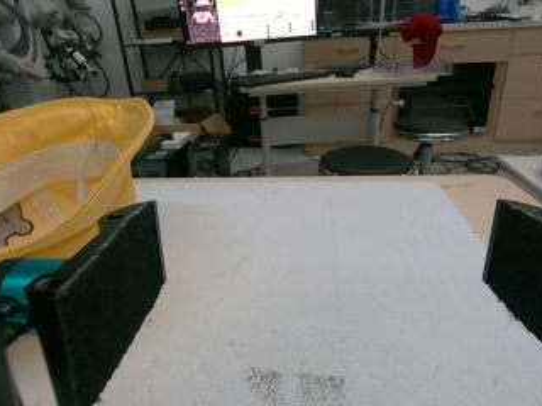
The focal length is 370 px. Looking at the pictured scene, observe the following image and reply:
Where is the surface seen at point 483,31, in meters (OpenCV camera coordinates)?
(1.364, -1.104, 2.294)

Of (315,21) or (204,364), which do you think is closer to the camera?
(204,364)

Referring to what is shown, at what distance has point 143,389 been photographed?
7.52 inches

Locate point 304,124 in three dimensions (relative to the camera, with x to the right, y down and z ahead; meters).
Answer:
(0.177, -0.420, 1.957)

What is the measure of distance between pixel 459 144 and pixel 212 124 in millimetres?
1817

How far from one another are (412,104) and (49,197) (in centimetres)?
268.3

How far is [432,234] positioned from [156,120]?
266.8cm

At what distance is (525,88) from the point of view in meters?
2.364

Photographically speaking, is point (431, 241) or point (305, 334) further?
point (431, 241)

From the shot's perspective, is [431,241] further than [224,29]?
No

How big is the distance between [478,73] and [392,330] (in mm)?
2796

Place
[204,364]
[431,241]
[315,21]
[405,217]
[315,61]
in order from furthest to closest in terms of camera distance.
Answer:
[315,61] > [315,21] > [405,217] > [431,241] > [204,364]

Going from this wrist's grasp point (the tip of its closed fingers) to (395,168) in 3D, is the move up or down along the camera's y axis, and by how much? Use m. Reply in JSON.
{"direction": "up", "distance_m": 0.116}

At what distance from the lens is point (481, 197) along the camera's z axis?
0.393m

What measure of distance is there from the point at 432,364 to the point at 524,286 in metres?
0.130

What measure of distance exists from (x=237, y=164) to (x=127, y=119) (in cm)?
239.3

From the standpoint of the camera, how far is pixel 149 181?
48.8cm

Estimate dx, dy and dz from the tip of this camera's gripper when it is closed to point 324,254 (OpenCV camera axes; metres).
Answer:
(0.030, 0.035, 0.184)

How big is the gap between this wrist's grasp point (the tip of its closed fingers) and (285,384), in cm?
11.5

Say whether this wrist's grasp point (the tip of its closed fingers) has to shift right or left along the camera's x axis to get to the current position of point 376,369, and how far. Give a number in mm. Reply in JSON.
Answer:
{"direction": "right", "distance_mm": 43}

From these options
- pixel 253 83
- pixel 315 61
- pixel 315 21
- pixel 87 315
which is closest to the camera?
pixel 87 315

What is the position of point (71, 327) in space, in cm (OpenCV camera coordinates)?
(-3.3, 2.1, 6.2)

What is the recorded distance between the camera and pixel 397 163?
118.9 centimetres

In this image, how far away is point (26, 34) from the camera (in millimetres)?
2611

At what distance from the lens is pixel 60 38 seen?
2.760m

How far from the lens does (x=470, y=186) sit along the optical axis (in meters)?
0.419

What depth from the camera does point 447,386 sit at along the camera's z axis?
0.585 feet
